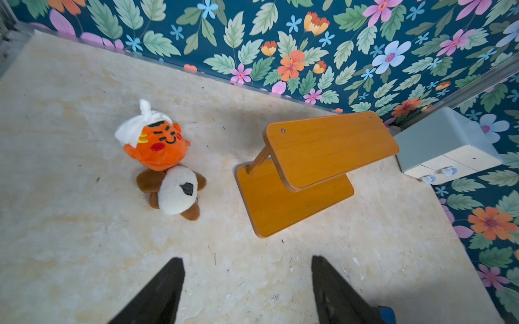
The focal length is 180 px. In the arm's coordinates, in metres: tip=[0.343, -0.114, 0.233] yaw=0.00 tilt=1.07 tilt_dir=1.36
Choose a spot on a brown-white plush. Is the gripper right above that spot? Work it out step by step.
Brown-white plush: pixel (176, 193)
Going straight down, the gripper lands at: (196, 277)
Error right in the image ≈ -0.050 m
Error up in the image ≈ 0.102 m
Image right, in the arm's axes = (cos(yaw), sin(yaw)) = (cos(0.00), sin(0.00)) = (1.000, 0.000)
Image up, in the arm's axes = (-sin(yaw), cos(yaw)) = (0.000, 1.000)
Move = error right × image right + error up × image up = -0.050 × (1.000, 0.000) + 0.102 × (0.000, 1.000) = (-0.050, 0.102) m
Goal = tip + move = (0.343, -0.114) + (-0.050, 0.102) = (0.293, -0.012) m
Distance to move = √((-0.050)² + 0.102²) = 0.114 m
Lined up (within 0.02 m)? 0.114 ≥ 0.02, so no
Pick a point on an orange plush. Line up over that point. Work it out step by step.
Orange plush: pixel (157, 146)
Going straight down, the gripper lands at: (196, 277)
Error right in the image ≈ -0.090 m
Error up in the image ≈ 0.157 m
Image right, in the arm's axes = (cos(yaw), sin(yaw)) = (cos(0.00), sin(0.00)) = (1.000, 0.000)
Image up, in the arm's axes = (-sin(yaw), cos(yaw)) = (0.000, 1.000)
Move = error right × image right + error up × image up = -0.090 × (1.000, 0.000) + 0.157 × (0.000, 1.000) = (-0.090, 0.157) m
Goal = tip + move = (0.343, -0.114) + (-0.090, 0.157) = (0.253, 0.043) m
Distance to move = √((-0.090)² + 0.157²) = 0.181 m
Lined up already (within 0.02 m)? 0.181 ≥ 0.02, so no
